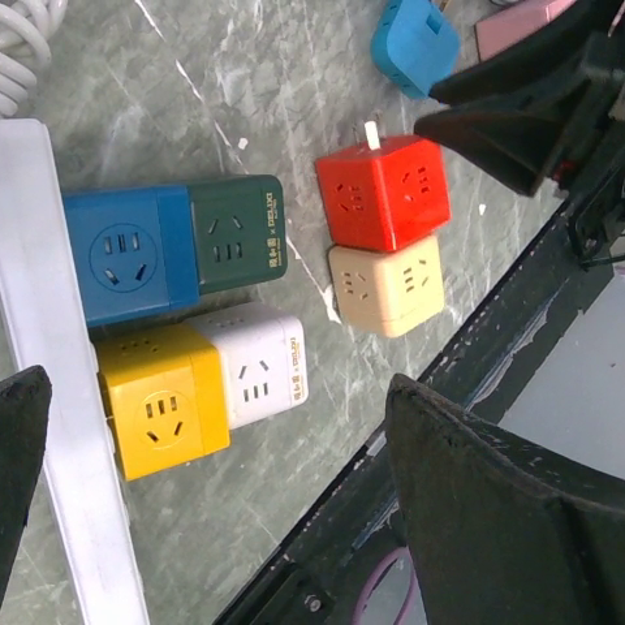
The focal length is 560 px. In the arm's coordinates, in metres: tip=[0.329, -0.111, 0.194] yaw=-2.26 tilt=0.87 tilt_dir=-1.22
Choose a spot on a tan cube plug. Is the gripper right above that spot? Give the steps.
Tan cube plug: pixel (389, 289)
Where the gripper would land: (88, 313)
Gap right in the image ≈ 0.199 m
Gap up in the image ≈ -0.001 m
Image right, in the arm's axes = (cos(yaw), sin(yaw)) = (cos(-2.26), sin(-2.26)) = (-0.636, -0.772)
Image up, in the arm's axes = (-sin(yaw), cos(yaw)) = (0.772, -0.636)
Move = gap right * image right + gap up * image up = 0.199 * (-0.636, -0.772) + (-0.001) * (0.772, -0.636) = (-0.127, -0.153) m
Target = tip + move = (0.329, -0.111) + (-0.127, -0.153) = (0.202, -0.264) m
Length of the move = sqrt((-0.127)^2 + (-0.153)^2) = 0.199 m
Lined up (within 0.02 m)? 0.199 >= 0.02, so no
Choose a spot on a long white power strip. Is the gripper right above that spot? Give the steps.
Long white power strip: pixel (5, 143)
Where the gripper would land: (88, 313)
Gap right in the image ≈ -0.034 m
Gap up in the image ≈ 0.069 m
Image right, in the arm's axes = (cos(yaw), sin(yaw)) = (cos(-2.26), sin(-2.26)) = (-0.636, -0.772)
Image up, in the arm's axes = (-sin(yaw), cos(yaw)) = (0.772, -0.636)
Move = gap right * image right + gap up * image up = -0.034 * (-0.636, -0.772) + 0.069 * (0.772, -0.636) = (0.075, -0.018) m
Target = tip + move = (0.329, -0.111) + (0.075, -0.018) = (0.404, -0.129) m
Length of the move = sqrt(0.075^2 + (-0.018)^2) = 0.077 m
Lined up (within 0.02 m)? 0.077 >= 0.02, so no
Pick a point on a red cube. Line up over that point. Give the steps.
Red cube: pixel (382, 185)
Where the gripper would land: (88, 313)
Gap right in the image ≈ 0.180 m
Gap up in the image ≈ 0.063 m
Image right, in the arm's axes = (cos(yaw), sin(yaw)) = (cos(-2.26), sin(-2.26)) = (-0.636, -0.772)
Image up, in the arm's axes = (-sin(yaw), cos(yaw)) = (0.772, -0.636)
Move = gap right * image right + gap up * image up = 0.180 * (-0.636, -0.772) + 0.063 * (0.772, -0.636) = (-0.066, -0.179) m
Target = tip + move = (0.329, -0.111) + (-0.066, -0.179) = (0.263, -0.290) m
Length of the move = sqrt((-0.066)^2 + (-0.179)^2) = 0.191 m
Already lined up (within 0.02 m)? 0.191 >= 0.02, so no
